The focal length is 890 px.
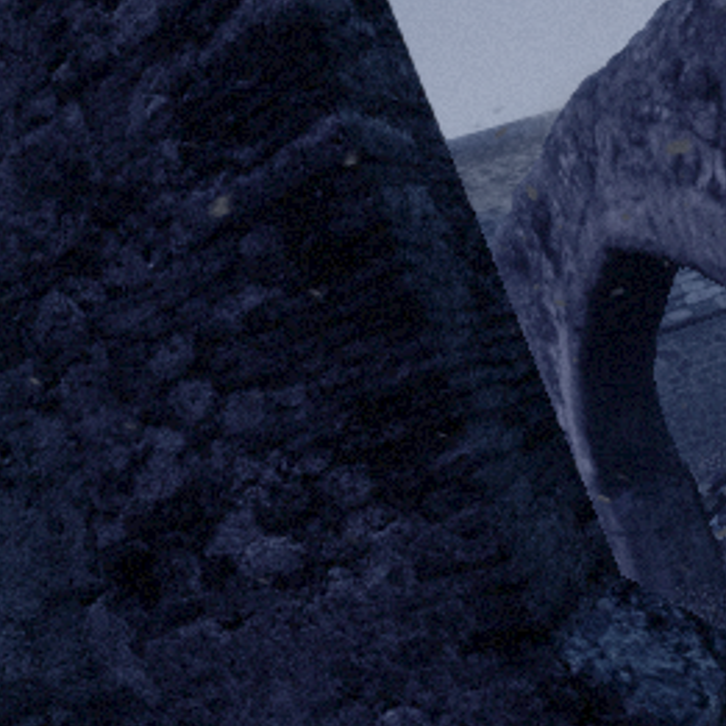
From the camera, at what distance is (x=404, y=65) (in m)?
2.74

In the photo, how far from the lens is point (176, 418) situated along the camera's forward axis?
2.64 m

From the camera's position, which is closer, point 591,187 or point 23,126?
point 23,126

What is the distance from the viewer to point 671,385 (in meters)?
16.7

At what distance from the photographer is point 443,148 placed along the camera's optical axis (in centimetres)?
275

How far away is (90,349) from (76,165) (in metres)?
0.57

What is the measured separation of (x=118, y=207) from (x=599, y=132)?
464 cm

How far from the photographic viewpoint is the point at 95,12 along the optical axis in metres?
2.59

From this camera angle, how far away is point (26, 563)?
2.88m

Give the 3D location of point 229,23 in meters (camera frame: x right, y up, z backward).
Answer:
(-0.36, 0.91, -2.37)

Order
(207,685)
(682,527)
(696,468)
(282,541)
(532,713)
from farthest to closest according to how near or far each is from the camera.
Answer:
1. (696,468)
2. (682,527)
3. (207,685)
4. (282,541)
5. (532,713)

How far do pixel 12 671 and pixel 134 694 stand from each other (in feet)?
1.35

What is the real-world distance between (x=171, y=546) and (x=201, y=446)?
0.34m

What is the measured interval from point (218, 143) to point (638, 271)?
565cm

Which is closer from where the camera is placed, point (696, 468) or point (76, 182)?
point (76, 182)

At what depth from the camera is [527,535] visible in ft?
7.45

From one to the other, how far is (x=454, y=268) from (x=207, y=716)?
1526mm

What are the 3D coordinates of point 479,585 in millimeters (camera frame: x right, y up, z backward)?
(288, -556, -2248)

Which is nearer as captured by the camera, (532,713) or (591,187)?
(532,713)

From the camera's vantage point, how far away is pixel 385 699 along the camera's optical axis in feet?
7.86

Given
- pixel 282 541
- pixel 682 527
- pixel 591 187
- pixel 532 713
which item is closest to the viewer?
pixel 532 713

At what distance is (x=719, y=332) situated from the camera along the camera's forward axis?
17010 mm

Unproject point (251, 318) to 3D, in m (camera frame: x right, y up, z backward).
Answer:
(-0.32, 0.13, -2.47)
